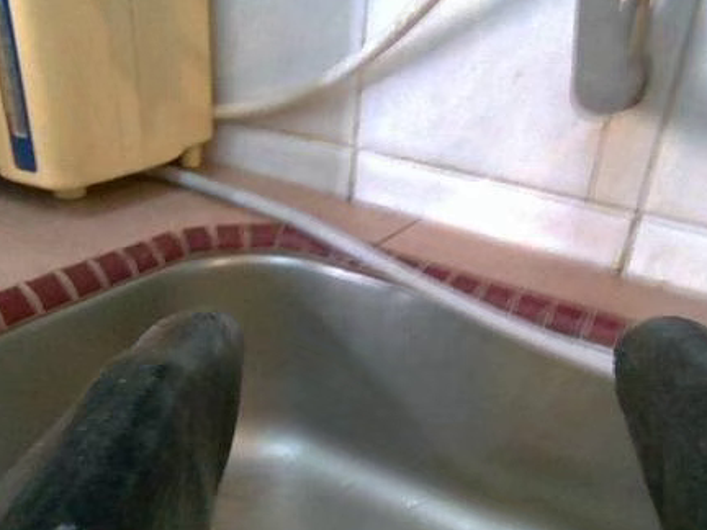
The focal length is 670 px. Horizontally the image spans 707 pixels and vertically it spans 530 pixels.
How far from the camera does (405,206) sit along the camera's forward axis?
44.1 cm

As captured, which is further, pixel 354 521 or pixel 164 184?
pixel 164 184

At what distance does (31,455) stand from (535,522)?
0.345 metres

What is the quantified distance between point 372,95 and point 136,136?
0.151 meters

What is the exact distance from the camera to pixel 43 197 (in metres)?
0.416

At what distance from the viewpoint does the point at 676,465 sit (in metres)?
0.079

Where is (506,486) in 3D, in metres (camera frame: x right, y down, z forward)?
(0.087, 0.125, 0.357)

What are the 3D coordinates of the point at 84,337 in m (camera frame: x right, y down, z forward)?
(-0.136, 0.037, 0.331)

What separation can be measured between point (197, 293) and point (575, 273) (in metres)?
0.220

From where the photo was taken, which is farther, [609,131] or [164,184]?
[164,184]

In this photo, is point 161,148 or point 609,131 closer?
point 609,131

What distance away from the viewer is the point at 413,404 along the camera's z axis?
1.221 ft

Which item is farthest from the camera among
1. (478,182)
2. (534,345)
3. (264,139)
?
(264,139)

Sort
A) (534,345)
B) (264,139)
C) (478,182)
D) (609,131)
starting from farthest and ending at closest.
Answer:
(264,139)
(478,182)
(609,131)
(534,345)

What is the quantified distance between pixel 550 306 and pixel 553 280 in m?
0.033

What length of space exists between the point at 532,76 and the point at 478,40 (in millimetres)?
39

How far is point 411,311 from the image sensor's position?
1.165 ft

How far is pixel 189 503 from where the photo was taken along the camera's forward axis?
0.239ft

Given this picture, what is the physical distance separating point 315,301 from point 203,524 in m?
0.304

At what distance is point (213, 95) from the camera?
0.495m

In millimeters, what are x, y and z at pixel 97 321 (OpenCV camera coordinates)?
(-131, 29, 336)

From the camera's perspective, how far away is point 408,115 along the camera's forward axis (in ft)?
1.389

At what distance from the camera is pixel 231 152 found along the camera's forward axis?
499 millimetres
